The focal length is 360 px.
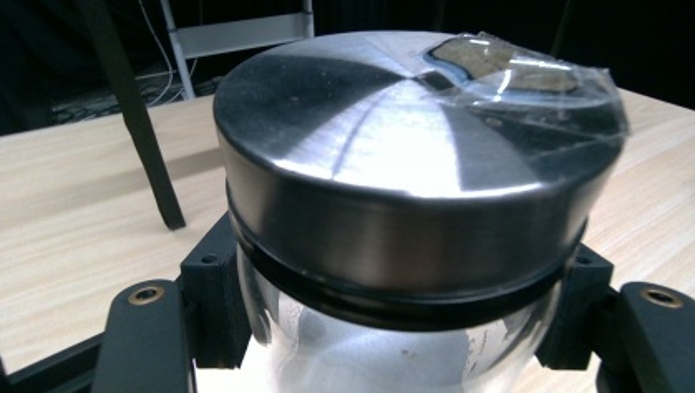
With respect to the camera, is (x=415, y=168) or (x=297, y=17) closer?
(x=415, y=168)

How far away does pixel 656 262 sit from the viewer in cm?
26.8

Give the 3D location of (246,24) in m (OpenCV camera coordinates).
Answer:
(-0.534, -0.911, 1.891)

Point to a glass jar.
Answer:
(410, 203)

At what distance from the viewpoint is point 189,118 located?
0.459 meters

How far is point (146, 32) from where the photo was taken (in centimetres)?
191.1

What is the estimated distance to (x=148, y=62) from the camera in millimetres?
2002

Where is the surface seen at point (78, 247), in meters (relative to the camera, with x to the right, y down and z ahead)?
(-0.209, 0.040, 0.277)

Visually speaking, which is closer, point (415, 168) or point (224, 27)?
point (415, 168)

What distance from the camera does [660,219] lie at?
0.306 metres

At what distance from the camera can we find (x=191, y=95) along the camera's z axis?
1927mm

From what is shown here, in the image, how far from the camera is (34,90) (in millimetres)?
1807

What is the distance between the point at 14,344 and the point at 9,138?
0.322 metres

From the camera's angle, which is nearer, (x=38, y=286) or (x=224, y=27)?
(x=38, y=286)

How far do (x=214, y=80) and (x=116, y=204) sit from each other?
6.746 feet

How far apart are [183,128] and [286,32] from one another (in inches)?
69.21

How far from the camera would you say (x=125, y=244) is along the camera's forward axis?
281 mm

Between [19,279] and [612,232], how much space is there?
0.452m
